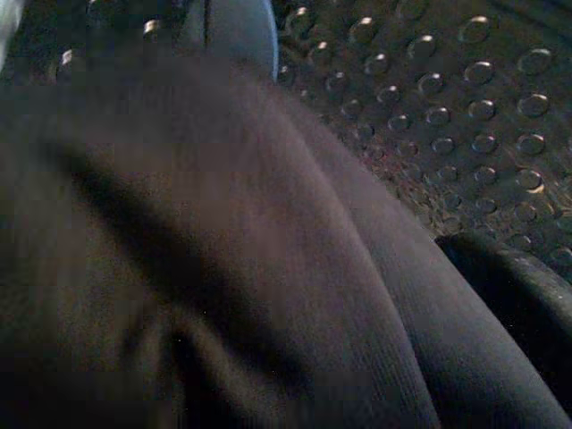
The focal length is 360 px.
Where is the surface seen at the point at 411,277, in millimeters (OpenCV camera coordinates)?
(21, 11, 61)

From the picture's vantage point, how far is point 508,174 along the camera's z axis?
0.851 feet

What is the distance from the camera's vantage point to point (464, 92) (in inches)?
9.25

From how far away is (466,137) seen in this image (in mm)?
258

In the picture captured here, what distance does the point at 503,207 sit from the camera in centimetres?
27.7

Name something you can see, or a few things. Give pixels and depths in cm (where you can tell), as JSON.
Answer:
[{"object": "dimpled drum wall", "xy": [448, 107], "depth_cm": 24.8}, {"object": "dark ribbed garment", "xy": [223, 259]}]

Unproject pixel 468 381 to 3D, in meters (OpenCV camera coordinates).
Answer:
(0.031, 0.029, 0.062)

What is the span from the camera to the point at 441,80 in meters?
0.236

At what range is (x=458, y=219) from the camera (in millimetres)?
314

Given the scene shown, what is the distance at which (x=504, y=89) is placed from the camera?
8.61 inches

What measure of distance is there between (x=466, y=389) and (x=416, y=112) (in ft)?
0.772

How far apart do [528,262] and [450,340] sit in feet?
0.099

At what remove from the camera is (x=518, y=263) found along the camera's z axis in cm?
7.5

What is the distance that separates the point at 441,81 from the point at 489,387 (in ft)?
0.728
